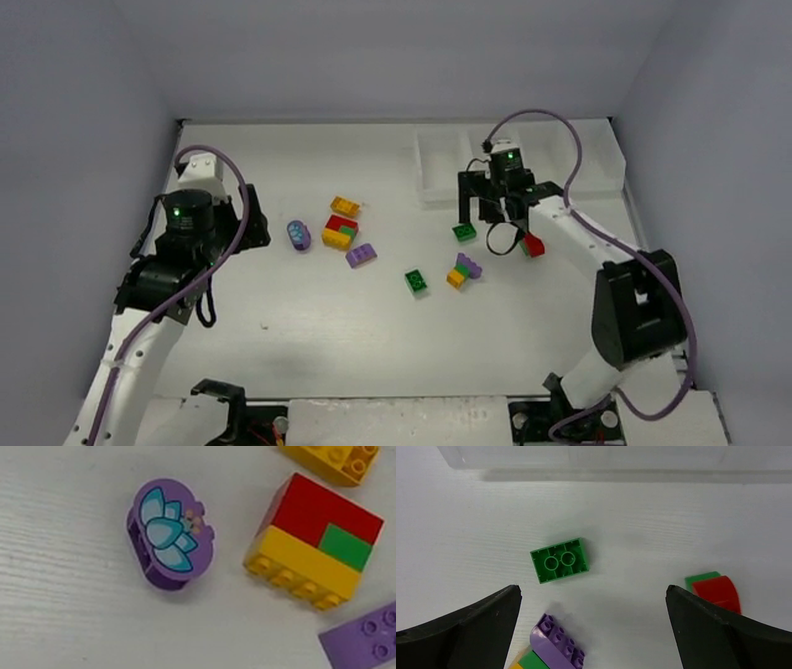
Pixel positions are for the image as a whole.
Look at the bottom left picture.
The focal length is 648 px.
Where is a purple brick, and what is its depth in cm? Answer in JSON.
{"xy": [372, 636], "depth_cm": 39.1}
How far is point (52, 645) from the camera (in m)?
0.386
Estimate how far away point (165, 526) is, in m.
0.373
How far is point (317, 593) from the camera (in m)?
0.391
